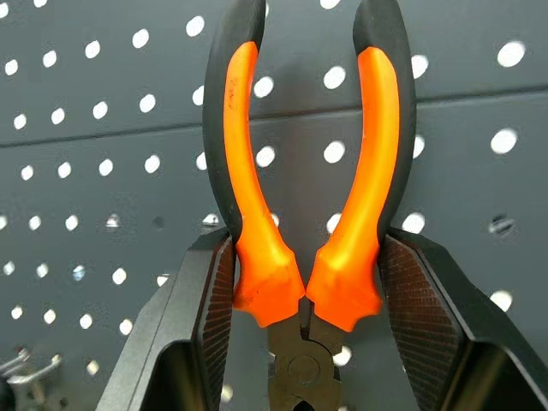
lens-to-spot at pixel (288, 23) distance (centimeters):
11.8
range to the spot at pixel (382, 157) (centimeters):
8.2
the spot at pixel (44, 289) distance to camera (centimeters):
15.7
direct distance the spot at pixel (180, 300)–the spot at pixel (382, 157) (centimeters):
5.7
